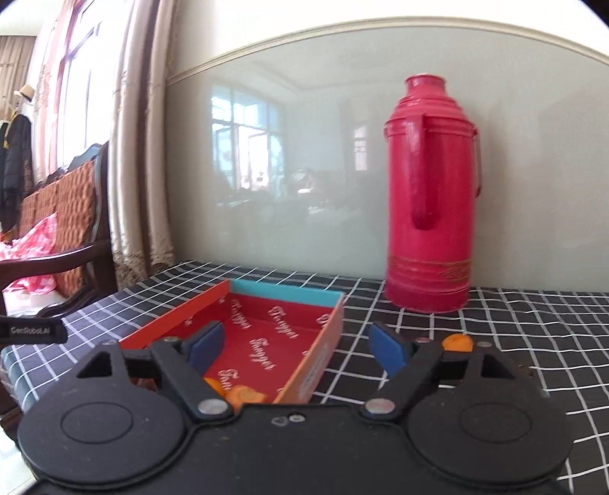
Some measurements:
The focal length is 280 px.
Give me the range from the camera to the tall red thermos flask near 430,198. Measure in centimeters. 33.0 cm
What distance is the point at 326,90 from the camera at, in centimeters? 49.5 cm
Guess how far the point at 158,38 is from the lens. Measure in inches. 20.5 in
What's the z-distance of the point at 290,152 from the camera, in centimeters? 55.9 cm
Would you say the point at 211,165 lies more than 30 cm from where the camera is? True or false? True
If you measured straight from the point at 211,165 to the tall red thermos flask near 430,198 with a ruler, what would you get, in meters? 0.517 m
